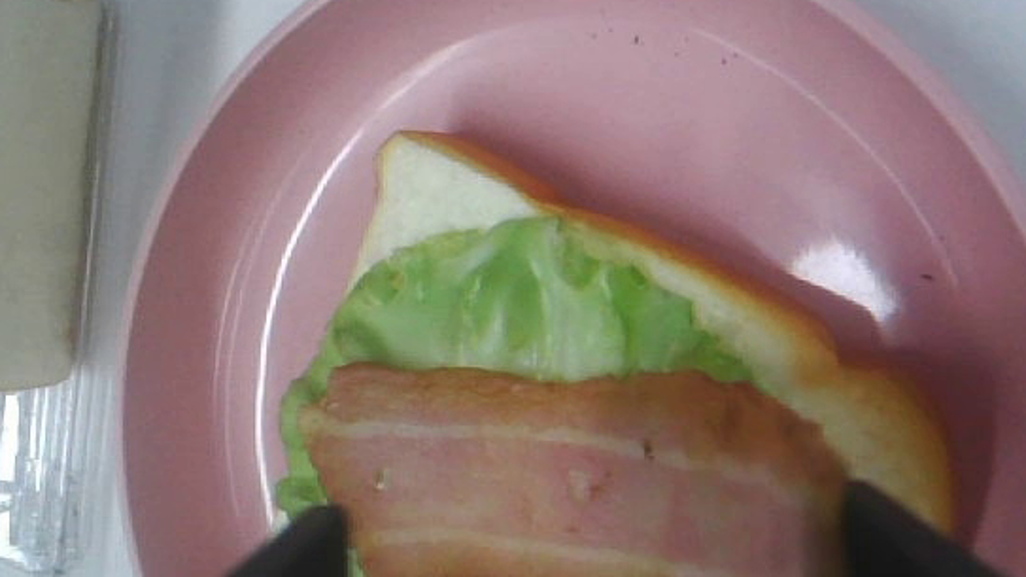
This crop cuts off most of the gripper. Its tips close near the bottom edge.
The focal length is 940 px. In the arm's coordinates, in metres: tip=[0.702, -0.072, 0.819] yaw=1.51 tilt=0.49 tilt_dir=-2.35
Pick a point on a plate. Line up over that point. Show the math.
Plate: at (696, 93)
Going straight down, the gripper lands at: (587, 546)
Gap right in the image ≈ 0.000 m
Gap up in the image ≈ 0.071 m
Image right, in the arm's axes = (cos(yaw), sin(yaw)) = (cos(1.51), sin(1.51)) = (0.061, 0.998)
Image up, in the arm's axes = (-sin(yaw), cos(yaw)) = (-0.998, 0.061)
Move = gap right × image right + gap up × image up = 0.000 × (0.061, 0.998) + 0.071 × (-0.998, 0.061) = (-0.071, 0.004) m
New position = tip + move = (0.702, -0.072) + (-0.071, 0.004) = (0.631, -0.068) m
Distance to move = √((-0.071)² + 0.004²) = 0.071 m
Already lined up (within 0.02 m)? 0.071 ≥ 0.02, so no
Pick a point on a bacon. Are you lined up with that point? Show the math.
Bacon: at (671, 502)
Going straight down, the gripper lands at: (587, 546)
Gap right in the image ≈ 0.013 m
Gap up in the image ≈ 0.008 m
Image right, in the arm's axes = (cos(yaw), sin(yaw)) = (cos(1.51), sin(1.51)) = (0.061, 0.998)
Image up, in the arm's axes = (-sin(yaw), cos(yaw)) = (-0.998, 0.061)
Move = gap right × image right + gap up × image up = 0.013 × (0.061, 0.998) + 0.008 × (-0.998, 0.061) = (-0.007, 0.013) m
New position = tip + move = (0.702, -0.072) + (-0.007, 0.013) = (0.695, -0.059) m
Distance to move = √((-0.007)² + 0.013²) = 0.015 m
Lined up (within 0.02 m)? 0.015 < 0.02, so yes
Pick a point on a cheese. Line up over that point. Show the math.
Cheese: at (33, 38)
Going straight down, the gripper lands at: (587, 546)
Gap right in the image ≈ -0.166 m
Gap up in the image ≈ 0.092 m
Image right, in the arm's axes = (cos(yaw), sin(yaw)) = (cos(1.51), sin(1.51)) = (0.061, 0.998)
Image up, in the arm's axes = (-sin(yaw), cos(yaw)) = (-0.998, 0.061)
Move = gap right × image right + gap up × image up = -0.166 × (0.061, 0.998) + 0.092 × (-0.998, 0.061) = (-0.102, -0.160) m
New position = tip + move = (0.702, -0.072) + (-0.102, -0.160) = (0.600, -0.232) m
Distance to move = √((-0.102)² + (-0.160)²) = 0.190 m
Already lined up (within 0.02 m)? 0.190 ≥ 0.02, so no
